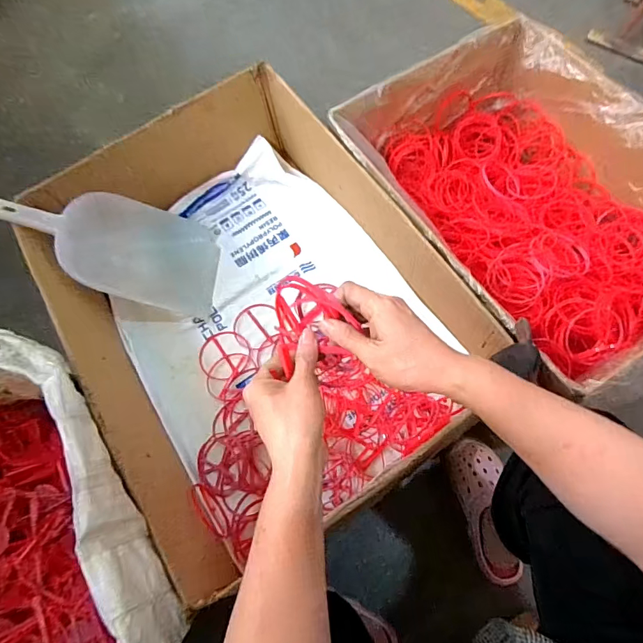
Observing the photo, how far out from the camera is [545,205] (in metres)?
0.746

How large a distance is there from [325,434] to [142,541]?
0.935 ft

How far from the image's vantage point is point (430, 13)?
4.274ft

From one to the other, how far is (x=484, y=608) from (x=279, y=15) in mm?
1543

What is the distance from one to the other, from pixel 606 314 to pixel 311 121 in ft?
1.787

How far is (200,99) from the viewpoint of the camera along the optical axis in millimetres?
746

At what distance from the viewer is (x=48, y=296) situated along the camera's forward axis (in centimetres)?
62.3

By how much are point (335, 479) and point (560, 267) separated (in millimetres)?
484

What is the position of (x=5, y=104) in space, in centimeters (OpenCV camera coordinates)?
(-78.9, -54.0, 118.5)

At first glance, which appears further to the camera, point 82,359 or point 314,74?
point 314,74

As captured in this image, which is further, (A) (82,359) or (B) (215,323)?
(B) (215,323)

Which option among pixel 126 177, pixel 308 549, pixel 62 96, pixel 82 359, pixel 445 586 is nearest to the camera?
pixel 308 549

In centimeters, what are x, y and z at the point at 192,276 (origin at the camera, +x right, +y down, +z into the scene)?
(-22.9, -7.8, 80.0)

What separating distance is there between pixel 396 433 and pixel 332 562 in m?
0.297

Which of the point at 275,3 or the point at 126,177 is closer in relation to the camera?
the point at 126,177

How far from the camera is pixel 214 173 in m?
0.843

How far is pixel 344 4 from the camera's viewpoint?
52.86 inches

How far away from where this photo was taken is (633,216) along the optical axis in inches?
28.38

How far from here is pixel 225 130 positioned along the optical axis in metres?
0.801

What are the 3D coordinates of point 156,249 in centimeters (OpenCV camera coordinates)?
(-29.0, -12.5, 80.0)

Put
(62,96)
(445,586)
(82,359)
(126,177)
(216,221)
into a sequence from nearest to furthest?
(82,359), (445,586), (126,177), (216,221), (62,96)

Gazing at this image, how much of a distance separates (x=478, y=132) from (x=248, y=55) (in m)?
0.824

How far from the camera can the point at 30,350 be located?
539mm
